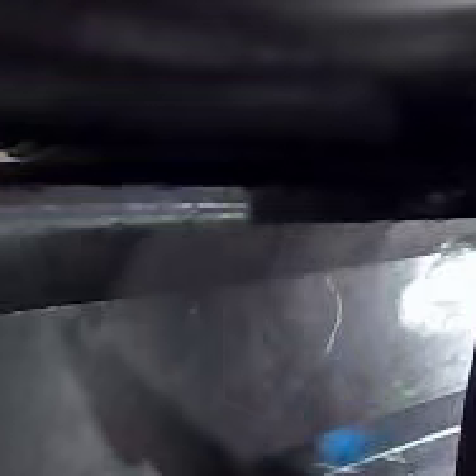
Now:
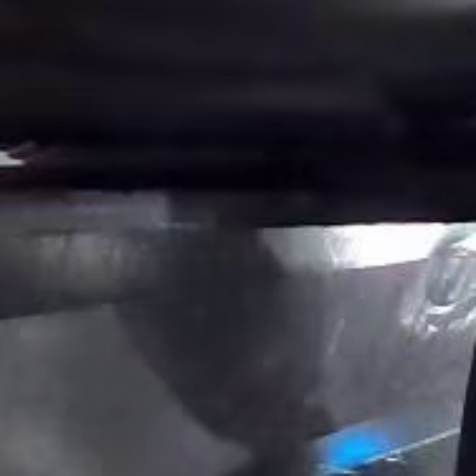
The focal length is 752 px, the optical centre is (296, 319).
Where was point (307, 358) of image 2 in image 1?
moved
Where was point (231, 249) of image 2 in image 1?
moved
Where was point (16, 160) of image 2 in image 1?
on the gripper
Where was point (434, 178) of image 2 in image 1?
on the gripper
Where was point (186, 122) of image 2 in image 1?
on the gripper
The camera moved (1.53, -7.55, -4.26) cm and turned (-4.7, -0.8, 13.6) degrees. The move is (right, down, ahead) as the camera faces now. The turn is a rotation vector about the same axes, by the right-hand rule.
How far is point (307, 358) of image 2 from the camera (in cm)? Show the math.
Match in image 1: it moved, so can't triangulate
Depth ~ 9.5 cm
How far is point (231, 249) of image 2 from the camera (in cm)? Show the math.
Match in image 1: it moved, so can't triangulate
Depth ~ 8.6 cm
